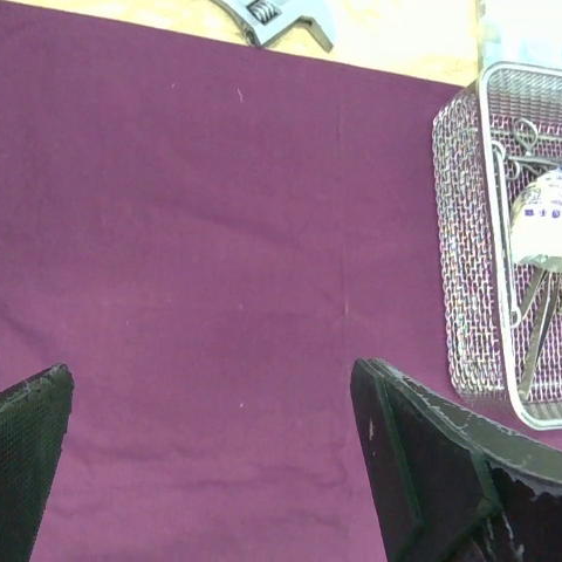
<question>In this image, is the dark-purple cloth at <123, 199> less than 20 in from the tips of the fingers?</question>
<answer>Yes.</answer>
